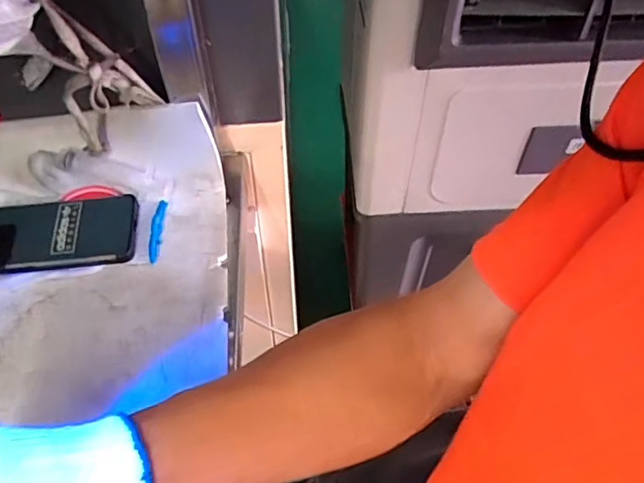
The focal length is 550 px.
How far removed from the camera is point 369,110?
2.422 ft

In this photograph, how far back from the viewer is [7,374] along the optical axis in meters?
0.44

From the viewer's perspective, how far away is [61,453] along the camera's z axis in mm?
265

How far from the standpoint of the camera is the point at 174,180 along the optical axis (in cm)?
56.7

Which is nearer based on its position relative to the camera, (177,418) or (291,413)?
(177,418)

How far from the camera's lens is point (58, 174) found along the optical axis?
1.835 feet

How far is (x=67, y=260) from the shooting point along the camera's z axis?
50.1 cm

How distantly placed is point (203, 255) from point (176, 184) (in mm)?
88

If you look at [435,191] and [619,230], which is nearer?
[619,230]

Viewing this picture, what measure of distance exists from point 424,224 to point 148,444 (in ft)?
2.24

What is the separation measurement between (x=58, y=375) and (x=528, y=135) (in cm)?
64.6

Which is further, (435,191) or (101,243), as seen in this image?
(435,191)

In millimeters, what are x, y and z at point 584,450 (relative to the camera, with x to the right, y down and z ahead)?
(114, 91, 249)

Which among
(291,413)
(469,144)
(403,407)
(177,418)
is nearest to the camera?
(177,418)

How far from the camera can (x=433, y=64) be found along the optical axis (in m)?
0.66

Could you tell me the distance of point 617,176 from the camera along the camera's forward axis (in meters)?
0.28

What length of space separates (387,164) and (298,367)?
0.49m

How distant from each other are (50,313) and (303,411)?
27.0cm

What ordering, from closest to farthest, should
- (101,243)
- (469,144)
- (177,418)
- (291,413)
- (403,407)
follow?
(177,418) < (291,413) < (403,407) < (101,243) < (469,144)

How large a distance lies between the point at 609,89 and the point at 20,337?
72.3cm

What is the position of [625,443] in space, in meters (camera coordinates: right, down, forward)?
(0.121, 0.081, 0.230)

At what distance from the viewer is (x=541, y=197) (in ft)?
1.08

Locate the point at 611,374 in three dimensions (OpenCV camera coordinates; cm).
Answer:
(12.0, 5.5, 23.9)
